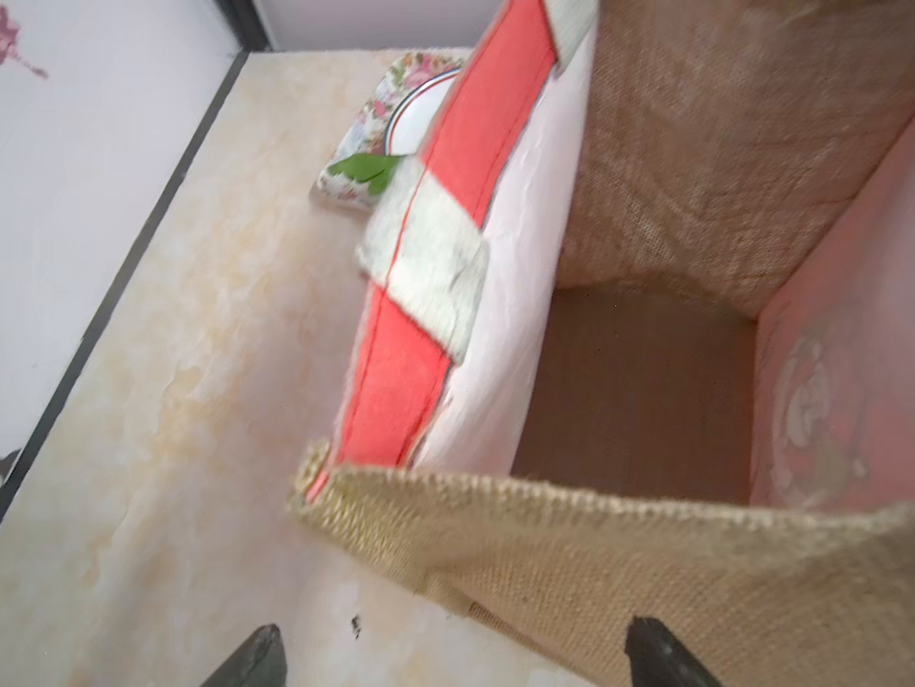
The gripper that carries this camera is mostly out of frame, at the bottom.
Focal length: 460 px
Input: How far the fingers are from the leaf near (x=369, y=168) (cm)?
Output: approx 40cm
